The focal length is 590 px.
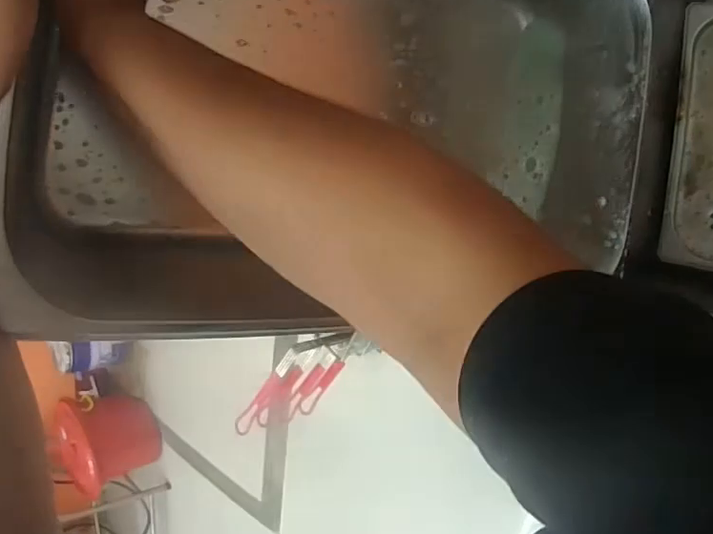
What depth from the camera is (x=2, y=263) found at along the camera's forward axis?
25.2cm

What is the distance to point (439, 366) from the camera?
0.775 ft

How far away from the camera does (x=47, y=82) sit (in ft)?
1.176

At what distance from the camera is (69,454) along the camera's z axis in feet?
8.524

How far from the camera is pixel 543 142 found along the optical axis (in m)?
0.584

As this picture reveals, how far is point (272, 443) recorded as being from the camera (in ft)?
7.192

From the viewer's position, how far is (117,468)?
112.17 inches

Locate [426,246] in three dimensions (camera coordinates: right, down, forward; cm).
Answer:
(2.7, -0.8, 23.0)

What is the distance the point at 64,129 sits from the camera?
384 mm

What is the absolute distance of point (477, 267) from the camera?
22.5 cm

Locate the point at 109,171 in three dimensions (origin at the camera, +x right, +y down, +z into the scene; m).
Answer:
(-0.190, -0.068, 0.414)
